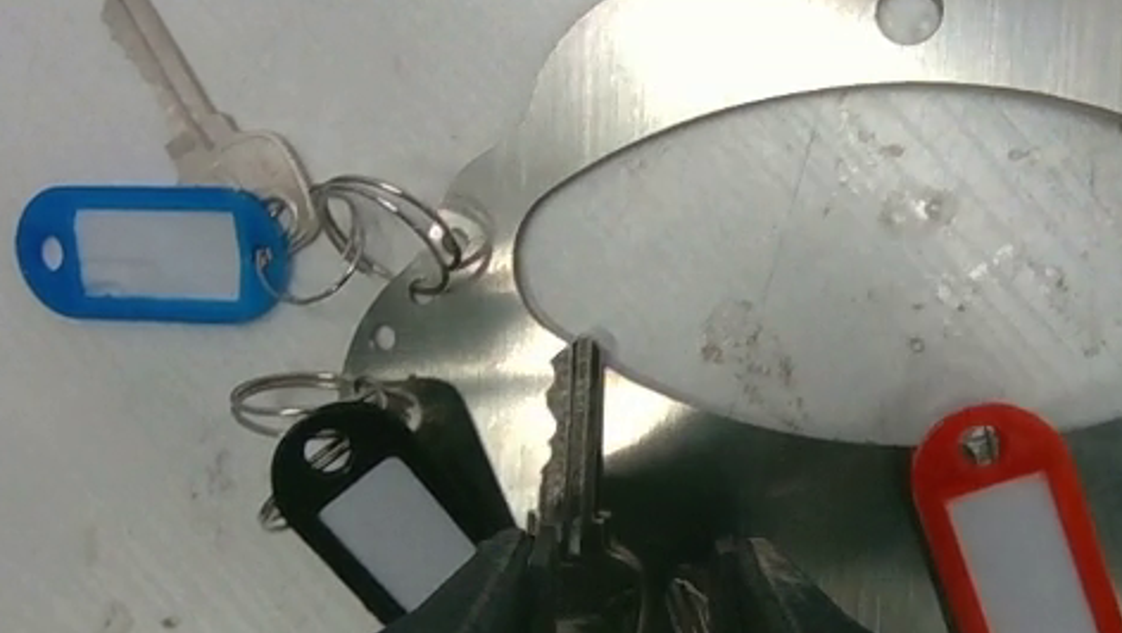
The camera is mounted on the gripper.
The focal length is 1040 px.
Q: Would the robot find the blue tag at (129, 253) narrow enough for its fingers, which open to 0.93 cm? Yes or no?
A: no
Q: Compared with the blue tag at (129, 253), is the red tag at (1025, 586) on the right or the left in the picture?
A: right
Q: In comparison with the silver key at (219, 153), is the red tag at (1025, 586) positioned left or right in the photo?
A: right
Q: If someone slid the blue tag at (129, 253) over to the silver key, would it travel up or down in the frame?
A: up
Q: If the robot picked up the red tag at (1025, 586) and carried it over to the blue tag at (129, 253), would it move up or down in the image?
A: up
